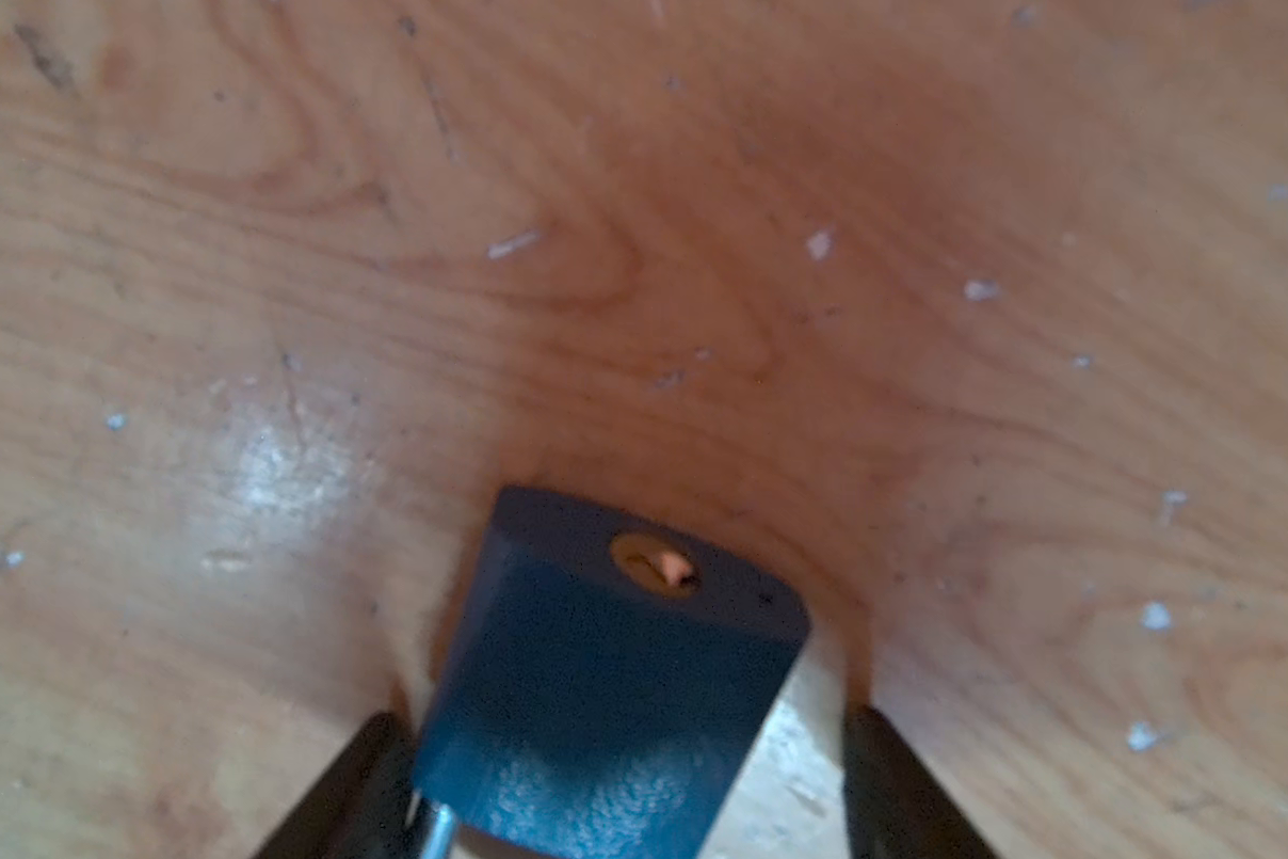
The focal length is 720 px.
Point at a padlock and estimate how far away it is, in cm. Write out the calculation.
Position in the image: (626, 640)
Edges: (433, 699), (725, 796)
Apparent span = √((725 − 433)² + (796 − 699)²) = 308 px
True span ≈ 3.4 cm
Distance from the camera = focal length × true span ÷ apparent span = 720 × 3.4 ÷ 308 = 7.9 cm
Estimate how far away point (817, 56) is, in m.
0.073
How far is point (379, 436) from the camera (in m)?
0.085
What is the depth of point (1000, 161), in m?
0.075
